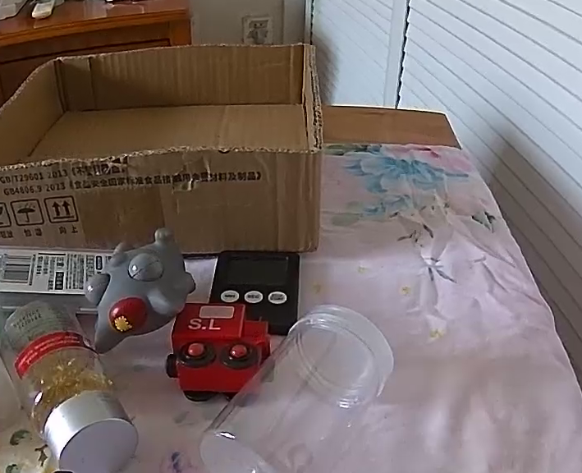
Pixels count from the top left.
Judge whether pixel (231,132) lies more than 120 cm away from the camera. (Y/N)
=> N
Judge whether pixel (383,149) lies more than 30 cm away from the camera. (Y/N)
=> Y
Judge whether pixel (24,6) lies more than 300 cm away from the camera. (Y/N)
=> N
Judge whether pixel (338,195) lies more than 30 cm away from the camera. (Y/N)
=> Y
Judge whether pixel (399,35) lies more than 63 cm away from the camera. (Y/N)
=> Y
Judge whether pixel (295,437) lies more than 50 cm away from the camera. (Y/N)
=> N
